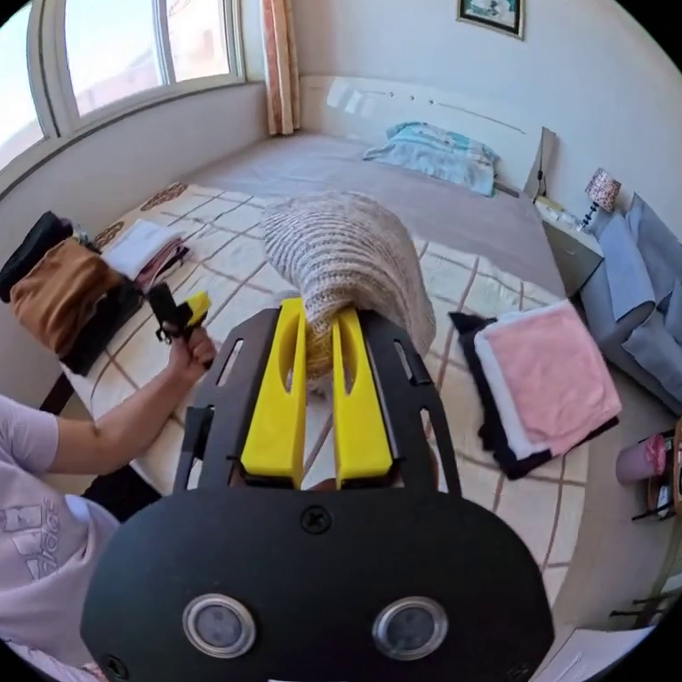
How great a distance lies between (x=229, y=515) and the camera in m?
0.044

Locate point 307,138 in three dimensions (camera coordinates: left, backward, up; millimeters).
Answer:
(221, -1457, 1481)

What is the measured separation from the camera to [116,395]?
0.409 m

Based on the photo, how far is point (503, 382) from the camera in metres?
0.407

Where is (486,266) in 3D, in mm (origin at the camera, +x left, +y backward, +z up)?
(-470, -706, 234)

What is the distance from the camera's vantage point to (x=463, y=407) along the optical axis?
456 mm

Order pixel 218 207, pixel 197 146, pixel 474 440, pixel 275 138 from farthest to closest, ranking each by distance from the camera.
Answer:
pixel 275 138, pixel 197 146, pixel 218 207, pixel 474 440

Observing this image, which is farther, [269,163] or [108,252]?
[269,163]

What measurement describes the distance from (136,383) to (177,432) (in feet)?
0.563

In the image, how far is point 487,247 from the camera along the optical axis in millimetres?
787

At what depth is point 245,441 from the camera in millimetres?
64

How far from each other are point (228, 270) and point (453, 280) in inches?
25.04

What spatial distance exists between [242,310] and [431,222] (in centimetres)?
74.9

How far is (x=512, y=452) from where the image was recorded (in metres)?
0.355

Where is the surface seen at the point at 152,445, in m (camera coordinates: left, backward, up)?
(0.350, -0.361, -0.201)

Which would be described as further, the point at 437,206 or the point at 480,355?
the point at 437,206

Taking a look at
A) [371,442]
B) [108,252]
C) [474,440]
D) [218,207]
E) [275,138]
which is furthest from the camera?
[275,138]

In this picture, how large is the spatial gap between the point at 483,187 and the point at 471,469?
1.416 m

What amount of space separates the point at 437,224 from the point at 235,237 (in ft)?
2.391

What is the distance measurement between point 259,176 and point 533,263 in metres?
1.278

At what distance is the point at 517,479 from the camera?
0.367 m

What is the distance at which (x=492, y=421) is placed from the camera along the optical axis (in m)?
0.410
